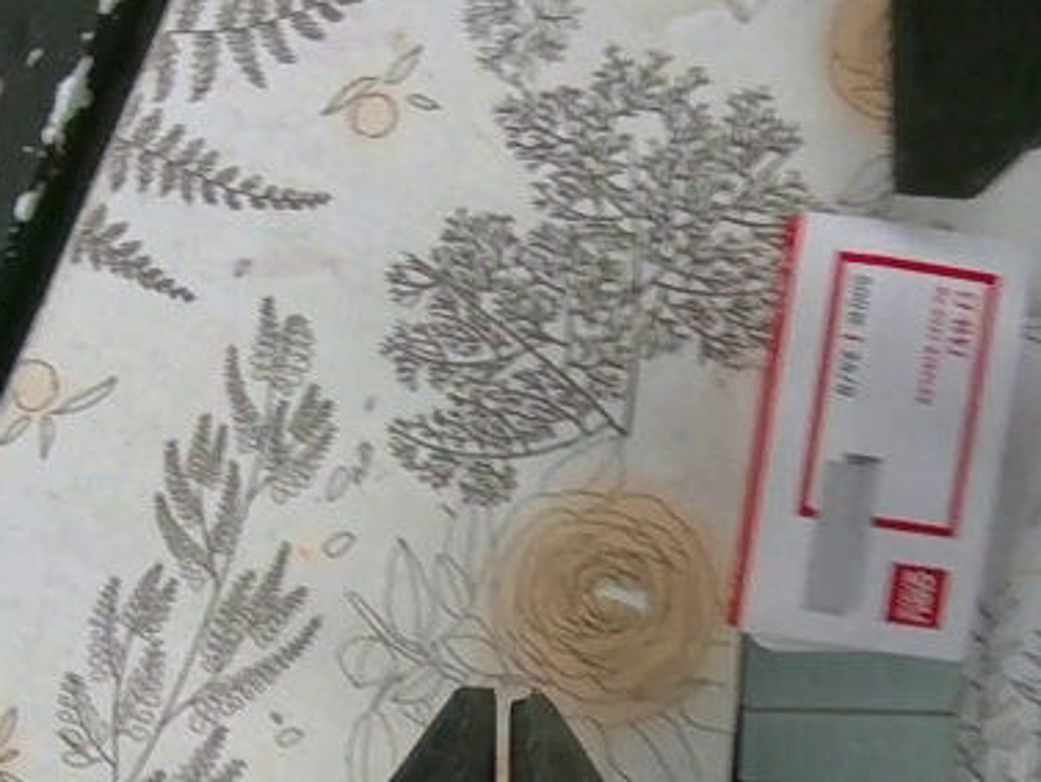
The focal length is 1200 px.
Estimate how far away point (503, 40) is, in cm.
19.8
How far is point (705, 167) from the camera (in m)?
0.200
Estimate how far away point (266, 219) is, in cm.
20.0
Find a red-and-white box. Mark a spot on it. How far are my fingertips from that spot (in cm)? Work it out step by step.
Where the fingertips would meet: at (499, 722), depth ~ 14.9 cm
Red-and-white box: at (896, 346), depth ~ 19.0 cm
Ahead = object depth - fingertip depth = 19.0 - 14.9 = 4.1 cm
Right of the fingertips ~ 6.3 cm
Down from the fingertips ~ -5.5 cm
Distance = sqrt(ahead**2 + right**2 + down**2) = sqrt(4.1**2 + 6.3**2 + (-5.5)**2) = 9.3 cm
